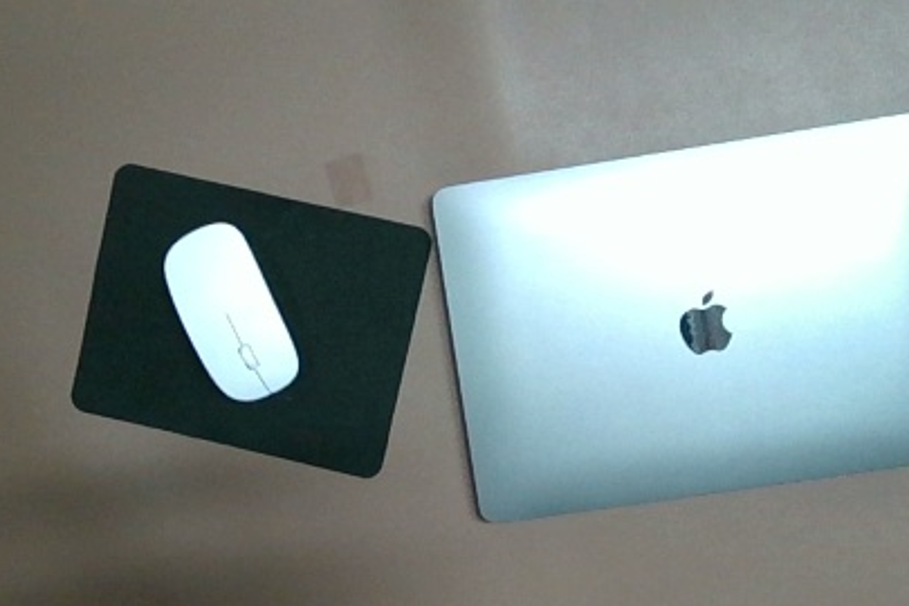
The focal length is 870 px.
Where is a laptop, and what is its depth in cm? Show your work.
Position in the image: (723, 317)
Opposite edges: (681, 150), (731, 487)
Size in pixels = √((731 − 681)² + (487 − 150)²) = 341 px
Physical size ≈ 20.8 cm
Depth = focal length × physical size ÷ size in pixels = 870 × 20.8 ÷ 341 = 53.1 cm
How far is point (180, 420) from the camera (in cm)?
55.8
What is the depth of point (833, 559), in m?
0.540
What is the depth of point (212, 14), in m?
0.540
